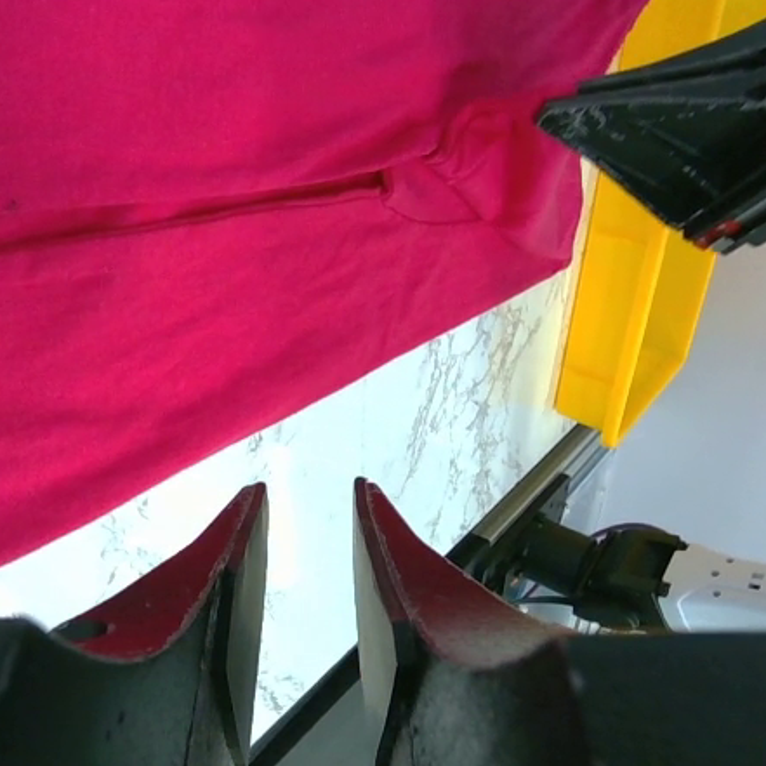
Need to know: does aligning with the red cloth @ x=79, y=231 require a leftward move of the jaws?
A. Yes
B. No
-> A
Forward gap along the tool axis between gripper tips and the red cloth?
A. 89 mm
B. 42 mm
C. 61 mm
D. 29 mm
-> A
